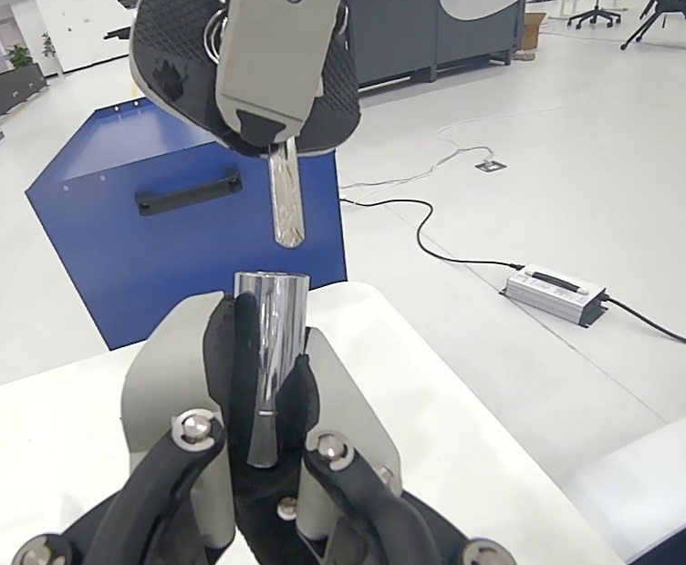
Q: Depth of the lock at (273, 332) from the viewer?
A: The camera sees the lock at (273, 332) at a depth of 105 mm.
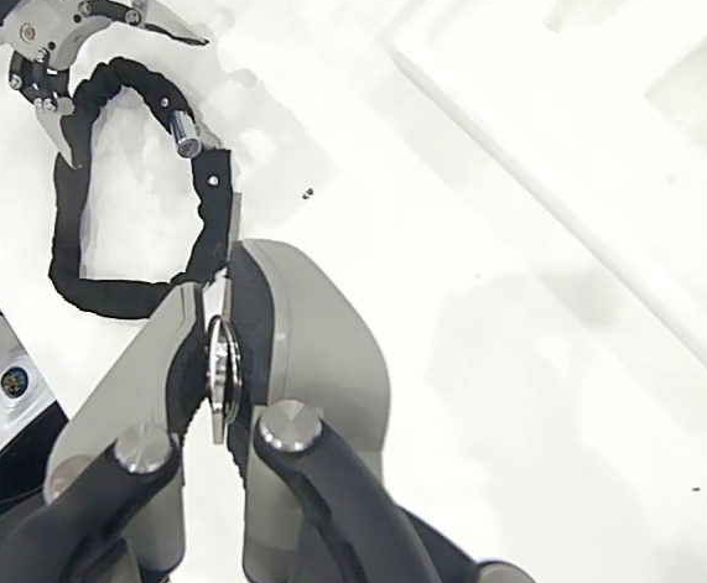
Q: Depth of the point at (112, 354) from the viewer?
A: The camera sees the point at (112, 354) at a depth of 482 mm.
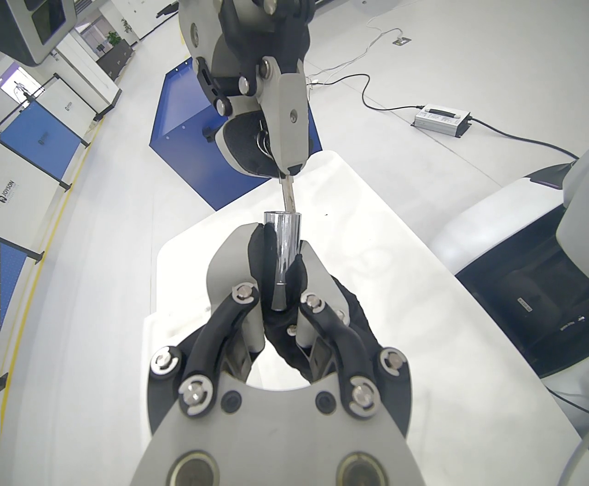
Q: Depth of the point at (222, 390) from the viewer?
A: The camera sees the point at (222, 390) at a depth of 62 mm.
